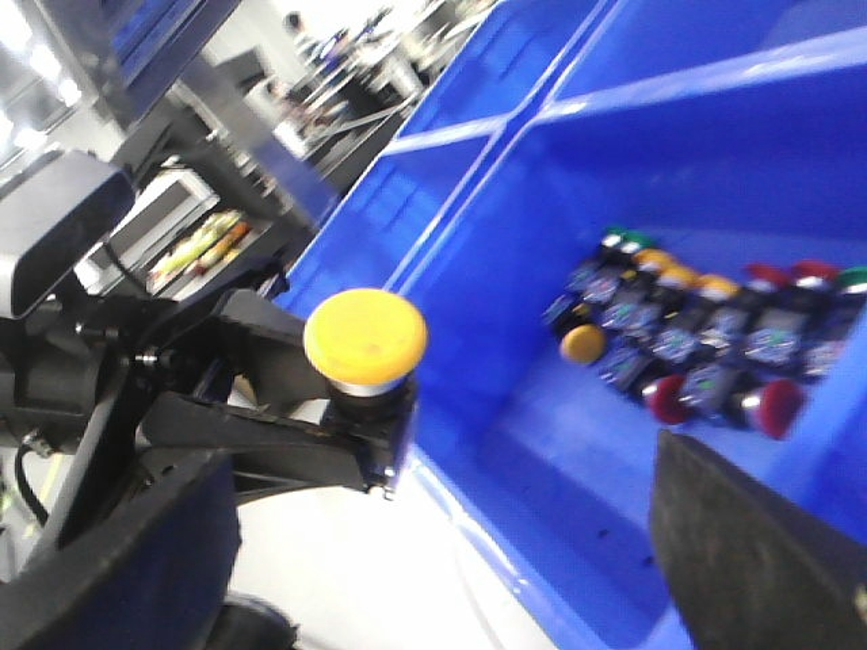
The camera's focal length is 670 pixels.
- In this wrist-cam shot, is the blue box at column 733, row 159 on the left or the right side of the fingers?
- Right.
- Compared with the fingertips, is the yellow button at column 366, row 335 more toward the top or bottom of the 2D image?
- Top.
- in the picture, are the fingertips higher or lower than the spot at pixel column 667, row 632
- Higher.
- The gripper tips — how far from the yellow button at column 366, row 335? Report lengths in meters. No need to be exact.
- Approx. 0.10 meters.
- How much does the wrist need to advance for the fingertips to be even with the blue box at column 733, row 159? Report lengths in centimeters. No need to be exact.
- Approx. 39 centimeters.
